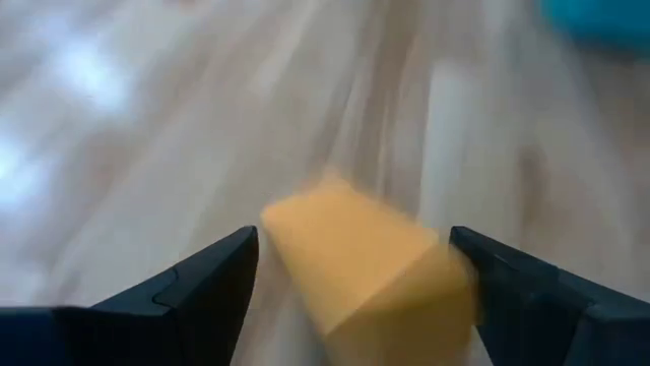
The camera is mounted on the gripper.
[INFO] the spot at [87, 57] camera distance: 19.4 centimetres
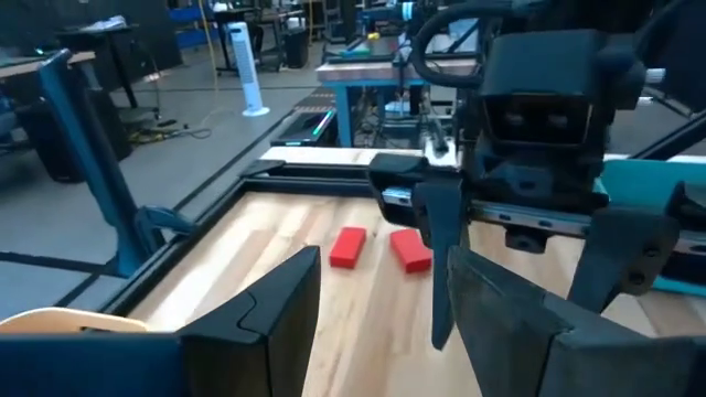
[INFO] the spot at [125, 21] camera distance: 356.5 centimetres
